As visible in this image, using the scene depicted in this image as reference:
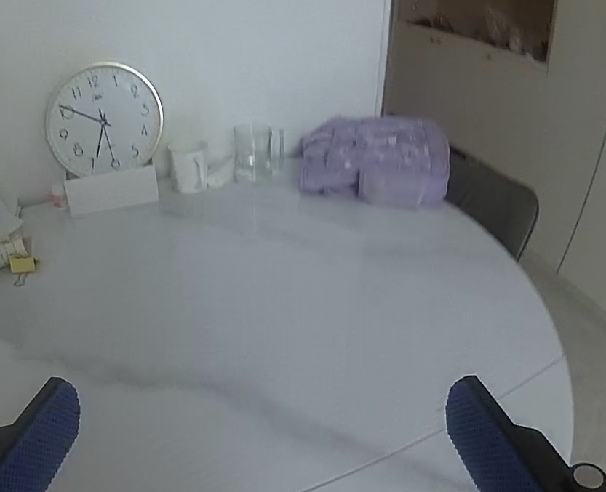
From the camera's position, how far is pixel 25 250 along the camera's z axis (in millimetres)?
693

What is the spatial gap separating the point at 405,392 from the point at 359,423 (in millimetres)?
81

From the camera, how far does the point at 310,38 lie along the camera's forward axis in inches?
40.12

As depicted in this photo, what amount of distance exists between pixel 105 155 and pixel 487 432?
0.94m

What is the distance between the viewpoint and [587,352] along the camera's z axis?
1.65 meters

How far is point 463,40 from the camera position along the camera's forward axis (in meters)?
2.25

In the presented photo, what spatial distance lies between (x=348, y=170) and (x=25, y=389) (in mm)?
733

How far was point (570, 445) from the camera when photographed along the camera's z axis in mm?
478

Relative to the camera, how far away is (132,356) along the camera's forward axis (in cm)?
56.7

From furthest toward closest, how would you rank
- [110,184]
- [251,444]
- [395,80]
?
1. [395,80]
2. [110,184]
3. [251,444]

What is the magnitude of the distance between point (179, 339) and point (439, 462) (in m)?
0.38

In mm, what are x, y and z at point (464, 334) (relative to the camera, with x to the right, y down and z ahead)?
(249, 134, 648)

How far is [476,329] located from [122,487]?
547 mm

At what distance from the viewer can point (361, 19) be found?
3.484 ft

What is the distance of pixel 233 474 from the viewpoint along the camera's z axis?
0.44 meters

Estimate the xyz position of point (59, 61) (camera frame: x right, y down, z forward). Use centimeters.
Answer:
(-49.0, -38.5, 76.5)

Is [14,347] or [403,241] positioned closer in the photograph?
[14,347]

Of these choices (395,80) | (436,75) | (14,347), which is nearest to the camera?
(14,347)

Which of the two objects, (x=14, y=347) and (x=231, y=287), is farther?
(x=231, y=287)

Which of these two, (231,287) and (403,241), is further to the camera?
(403,241)

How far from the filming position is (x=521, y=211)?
2.850 ft

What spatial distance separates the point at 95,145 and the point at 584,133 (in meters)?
1.98

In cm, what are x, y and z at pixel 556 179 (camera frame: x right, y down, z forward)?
(126.0, -32.9, 194.7)
